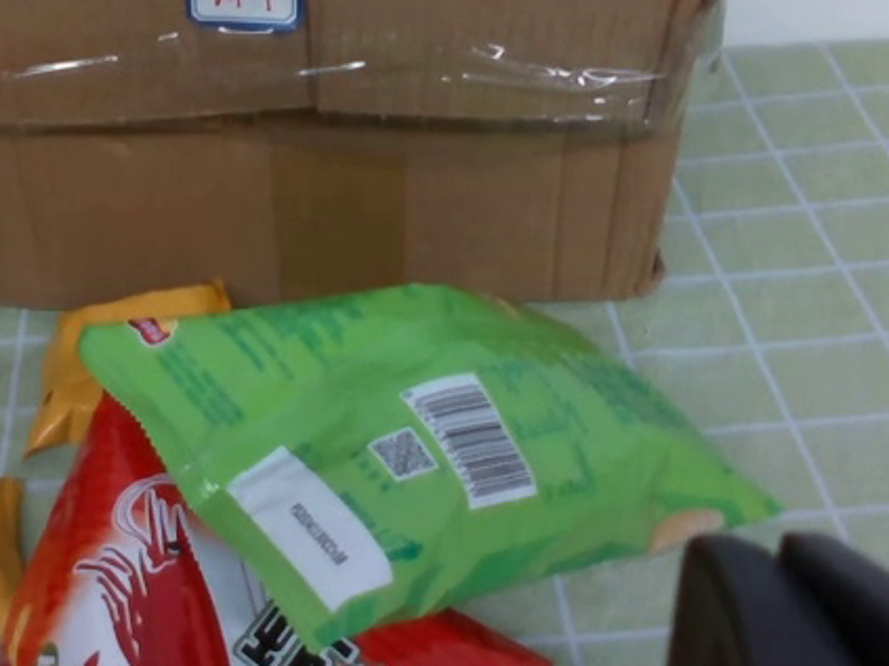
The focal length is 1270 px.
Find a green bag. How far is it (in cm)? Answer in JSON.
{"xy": [412, 427], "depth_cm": 34.0}
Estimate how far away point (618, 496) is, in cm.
37.4
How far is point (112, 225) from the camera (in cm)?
49.4
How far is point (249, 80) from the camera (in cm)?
43.3
